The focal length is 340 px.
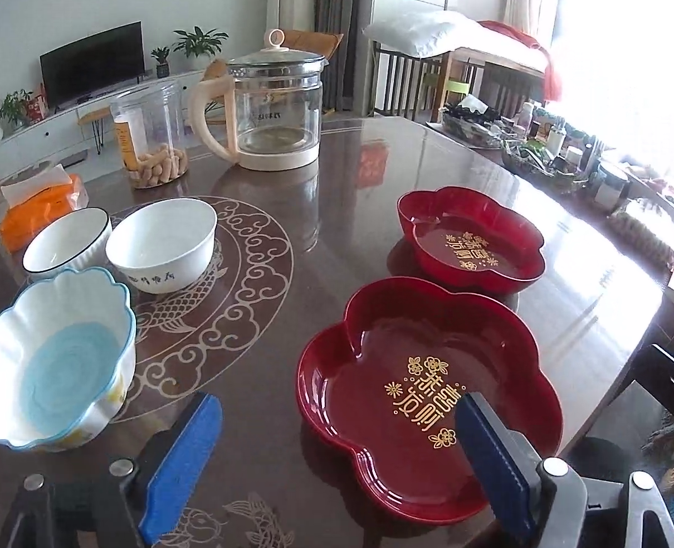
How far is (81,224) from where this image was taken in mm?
304

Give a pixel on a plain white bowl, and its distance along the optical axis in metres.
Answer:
(161,244), 0.313 metres

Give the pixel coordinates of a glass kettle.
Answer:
(276, 110)

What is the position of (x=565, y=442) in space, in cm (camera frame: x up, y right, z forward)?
(-12.8, 18.0, 20.1)

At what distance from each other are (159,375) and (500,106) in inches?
133.75

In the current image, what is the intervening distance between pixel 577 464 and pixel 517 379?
10.6 cm

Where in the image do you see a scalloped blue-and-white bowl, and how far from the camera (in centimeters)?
[52,362], 21.6 centimeters

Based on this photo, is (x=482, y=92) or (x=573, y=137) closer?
(x=573, y=137)

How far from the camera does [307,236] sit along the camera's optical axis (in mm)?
373

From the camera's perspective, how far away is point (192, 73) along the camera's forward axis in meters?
2.141

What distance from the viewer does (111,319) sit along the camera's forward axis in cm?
24.2

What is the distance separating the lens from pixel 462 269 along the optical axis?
0.954 feet

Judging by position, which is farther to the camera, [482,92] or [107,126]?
[482,92]

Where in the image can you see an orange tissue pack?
(42, 205)

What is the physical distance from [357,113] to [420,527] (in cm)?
263.6

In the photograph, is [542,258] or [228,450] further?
[542,258]

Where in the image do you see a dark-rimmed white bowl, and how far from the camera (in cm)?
(67, 244), 29.6 cm

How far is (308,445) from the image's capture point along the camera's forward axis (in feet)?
0.666

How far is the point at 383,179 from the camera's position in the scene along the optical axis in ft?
1.623

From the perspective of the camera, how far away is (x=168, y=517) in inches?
2.38

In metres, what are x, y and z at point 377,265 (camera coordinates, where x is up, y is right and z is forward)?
(0.009, 0.040, 0.343)

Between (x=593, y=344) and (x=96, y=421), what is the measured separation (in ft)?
1.434
